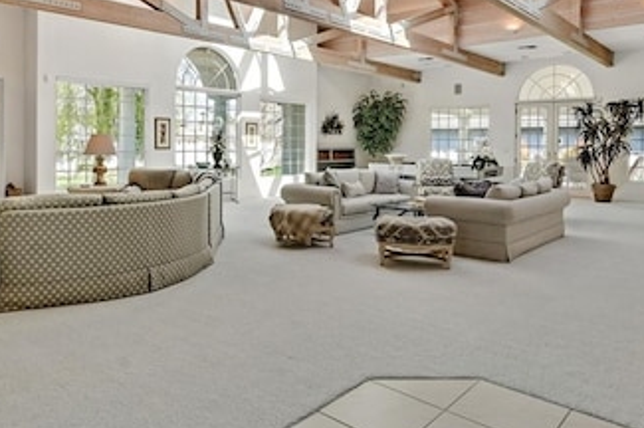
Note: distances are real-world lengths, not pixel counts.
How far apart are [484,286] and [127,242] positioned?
296 centimetres

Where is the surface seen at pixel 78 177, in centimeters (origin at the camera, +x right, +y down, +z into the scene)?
(-403, -63, 823)

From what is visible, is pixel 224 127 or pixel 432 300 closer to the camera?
pixel 432 300

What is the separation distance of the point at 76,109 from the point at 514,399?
25.0ft

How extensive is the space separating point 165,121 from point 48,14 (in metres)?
2.58

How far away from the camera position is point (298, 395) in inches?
105

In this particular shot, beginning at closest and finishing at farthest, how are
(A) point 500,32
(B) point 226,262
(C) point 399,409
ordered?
(C) point 399,409 → (B) point 226,262 → (A) point 500,32

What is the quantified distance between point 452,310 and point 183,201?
2.34m

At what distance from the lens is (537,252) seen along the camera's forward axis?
6098 mm

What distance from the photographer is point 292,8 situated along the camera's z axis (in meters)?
6.61

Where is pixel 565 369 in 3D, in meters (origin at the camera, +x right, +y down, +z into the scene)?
(1.29, 0.80, 3.08)

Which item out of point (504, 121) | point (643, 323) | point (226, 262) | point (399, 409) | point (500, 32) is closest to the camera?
point (399, 409)

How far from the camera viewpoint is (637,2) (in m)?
8.87

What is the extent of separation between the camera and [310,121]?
12.1 metres

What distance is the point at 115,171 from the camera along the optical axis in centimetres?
862

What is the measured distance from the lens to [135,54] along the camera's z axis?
331 inches

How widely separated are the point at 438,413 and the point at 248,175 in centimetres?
858

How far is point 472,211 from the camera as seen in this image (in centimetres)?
562

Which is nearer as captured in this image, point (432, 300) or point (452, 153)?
point (432, 300)

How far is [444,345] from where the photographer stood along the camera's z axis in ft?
11.0

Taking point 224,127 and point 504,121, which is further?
point 504,121

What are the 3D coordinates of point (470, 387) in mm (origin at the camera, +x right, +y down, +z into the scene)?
(722, 837, 2829)

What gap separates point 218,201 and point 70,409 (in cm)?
387
